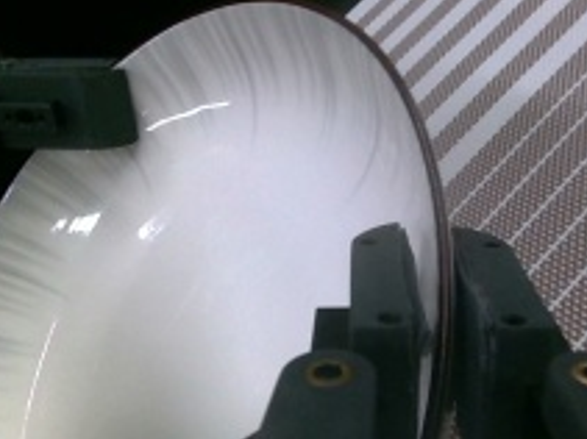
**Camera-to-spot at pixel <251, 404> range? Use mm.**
163 millimetres

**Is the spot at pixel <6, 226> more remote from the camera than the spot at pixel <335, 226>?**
Yes

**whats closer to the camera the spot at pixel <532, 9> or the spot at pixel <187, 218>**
The spot at pixel <187, 218>

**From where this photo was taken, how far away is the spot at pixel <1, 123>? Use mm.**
190 millimetres

